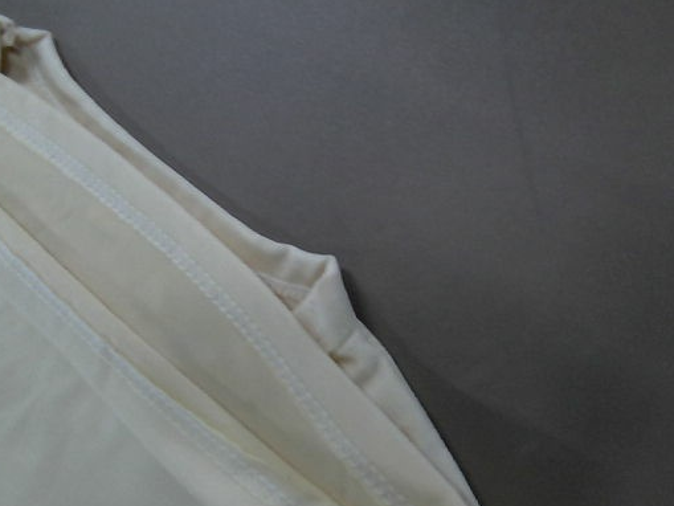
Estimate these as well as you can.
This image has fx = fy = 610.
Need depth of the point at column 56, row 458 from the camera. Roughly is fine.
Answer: 23 centimetres
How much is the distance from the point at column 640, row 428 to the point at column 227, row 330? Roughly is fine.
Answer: 13 centimetres
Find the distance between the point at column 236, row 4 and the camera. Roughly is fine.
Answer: 21 centimetres
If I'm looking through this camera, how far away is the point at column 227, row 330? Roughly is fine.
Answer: 21 centimetres
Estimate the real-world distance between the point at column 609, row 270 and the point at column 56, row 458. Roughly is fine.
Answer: 21 centimetres
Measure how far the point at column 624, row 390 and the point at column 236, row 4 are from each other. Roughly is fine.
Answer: 18 centimetres
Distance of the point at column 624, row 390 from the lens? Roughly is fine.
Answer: 18 centimetres
